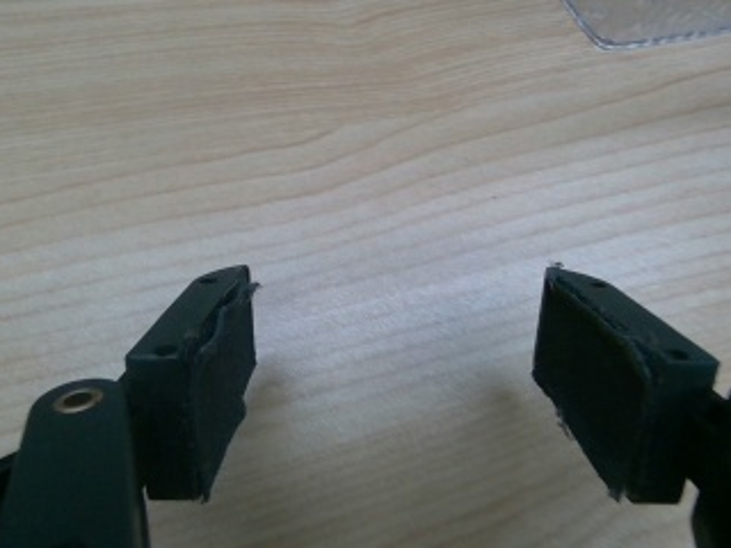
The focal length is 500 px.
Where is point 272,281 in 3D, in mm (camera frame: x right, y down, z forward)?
(-23, 2, 124)

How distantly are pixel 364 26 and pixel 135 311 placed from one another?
0.123 metres

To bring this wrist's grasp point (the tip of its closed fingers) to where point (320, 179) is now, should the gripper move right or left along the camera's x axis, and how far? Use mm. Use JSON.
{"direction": "left", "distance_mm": 19}

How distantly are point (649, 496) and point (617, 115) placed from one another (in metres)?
0.125

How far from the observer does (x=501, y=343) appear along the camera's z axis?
0.120 m

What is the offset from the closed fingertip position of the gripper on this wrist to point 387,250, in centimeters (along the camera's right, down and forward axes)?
(0.0, -1.4, 1.7)

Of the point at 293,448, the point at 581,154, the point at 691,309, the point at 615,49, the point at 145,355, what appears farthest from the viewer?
the point at 615,49

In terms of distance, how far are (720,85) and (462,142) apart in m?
0.093

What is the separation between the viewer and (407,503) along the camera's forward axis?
0.337 ft

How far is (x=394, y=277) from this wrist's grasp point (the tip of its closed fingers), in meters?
0.015

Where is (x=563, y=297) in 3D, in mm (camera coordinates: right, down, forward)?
(35, 4, 88)

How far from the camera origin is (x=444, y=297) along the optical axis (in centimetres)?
12.5

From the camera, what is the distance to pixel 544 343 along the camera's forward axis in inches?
3.71

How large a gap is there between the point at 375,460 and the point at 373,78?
11.6 cm

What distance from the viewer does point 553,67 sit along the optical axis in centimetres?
16.7

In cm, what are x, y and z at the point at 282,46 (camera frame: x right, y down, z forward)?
(-2.8, -7.6, 16.6)

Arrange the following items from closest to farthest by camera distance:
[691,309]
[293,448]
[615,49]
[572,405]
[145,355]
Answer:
[145,355] < [572,405] < [293,448] < [691,309] < [615,49]

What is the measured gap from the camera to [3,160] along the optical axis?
0.452 ft

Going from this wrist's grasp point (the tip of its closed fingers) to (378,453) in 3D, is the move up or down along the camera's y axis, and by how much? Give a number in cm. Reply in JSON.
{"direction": "down", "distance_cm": 3.1}

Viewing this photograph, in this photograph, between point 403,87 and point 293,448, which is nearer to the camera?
point 293,448

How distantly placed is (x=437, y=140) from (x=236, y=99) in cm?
6.4

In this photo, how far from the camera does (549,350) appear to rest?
0.093 metres

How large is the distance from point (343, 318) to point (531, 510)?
58mm

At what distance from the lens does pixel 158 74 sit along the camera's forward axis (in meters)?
0.157

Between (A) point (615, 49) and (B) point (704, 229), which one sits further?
(A) point (615, 49)

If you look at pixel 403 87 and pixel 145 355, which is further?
pixel 403 87

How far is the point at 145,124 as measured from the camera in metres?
0.146
